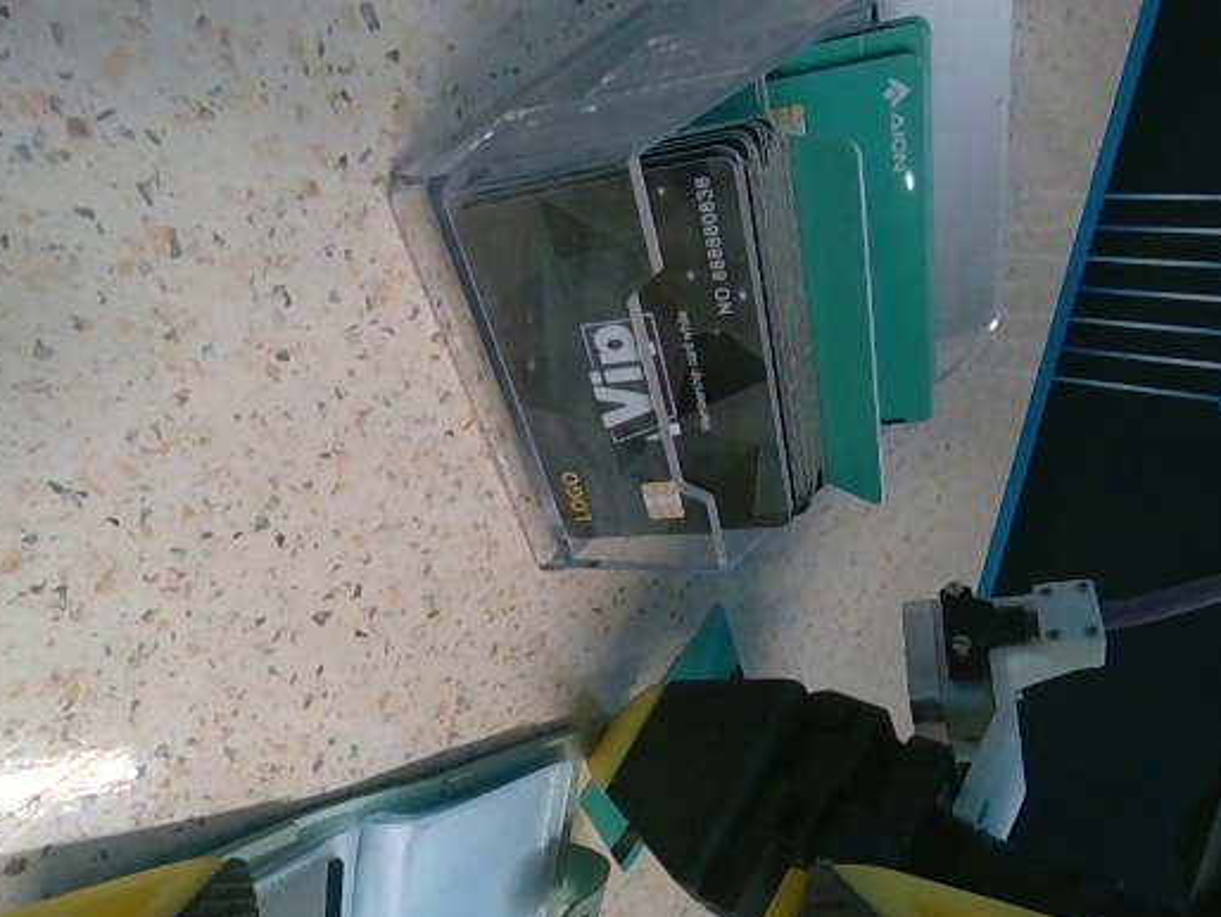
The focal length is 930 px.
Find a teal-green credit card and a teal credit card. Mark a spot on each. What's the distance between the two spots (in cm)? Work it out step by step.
Teal-green credit card: pixel (825, 165), depth ≈ 17.1 cm
Teal credit card: pixel (872, 105), depth ≈ 18.4 cm
Gap in the image plane ≈ 2.3 cm
Depth gap = 18.4 − 17.1 = 1.3 cm
Total distance = √(gap in the image plane² + depth gap²) = √(2.3² + 1.3²) = 2.6 cm
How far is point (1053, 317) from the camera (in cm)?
54.8
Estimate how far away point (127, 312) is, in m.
0.147
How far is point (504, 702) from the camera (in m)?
0.247
